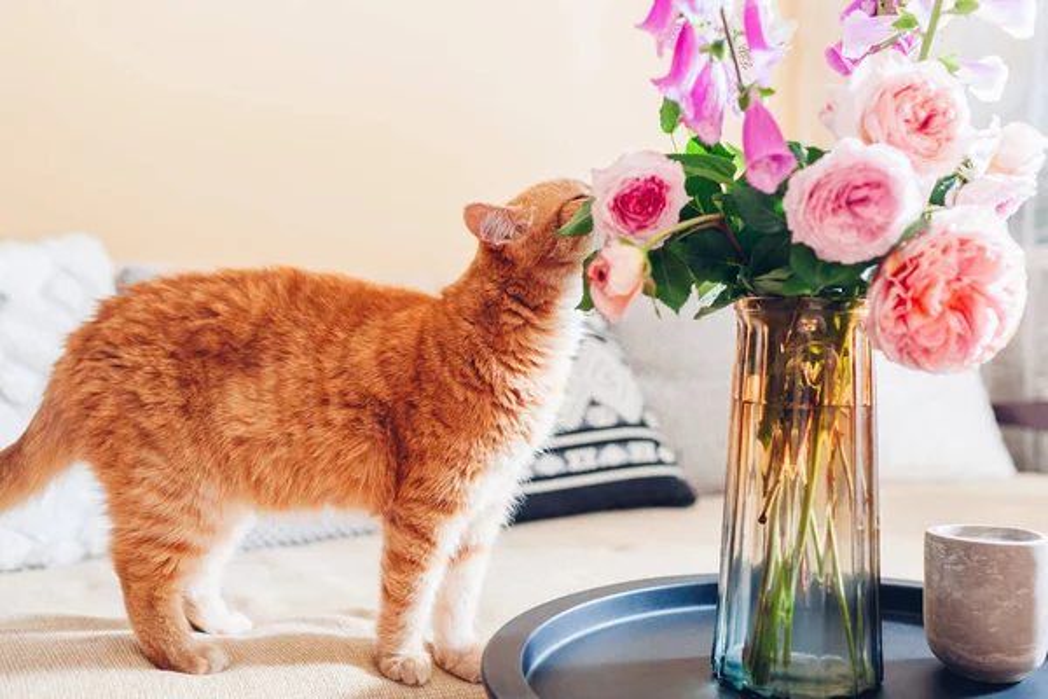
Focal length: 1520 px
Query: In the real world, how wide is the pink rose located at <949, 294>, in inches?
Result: Around 3.9 inches across.
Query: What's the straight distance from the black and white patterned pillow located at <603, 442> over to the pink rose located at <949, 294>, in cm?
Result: About 78.0 centimeters apart.
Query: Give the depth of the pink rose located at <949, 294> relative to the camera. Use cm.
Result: 84.9 centimeters, roughly.
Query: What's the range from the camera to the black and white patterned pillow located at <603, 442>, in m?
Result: Estimated at 1.602 meters.
